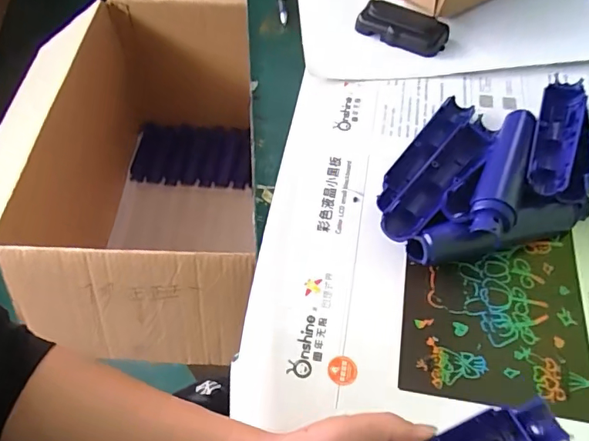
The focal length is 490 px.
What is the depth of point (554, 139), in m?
0.450
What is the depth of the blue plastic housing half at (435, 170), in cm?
46.0
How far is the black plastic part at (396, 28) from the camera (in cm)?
58.4
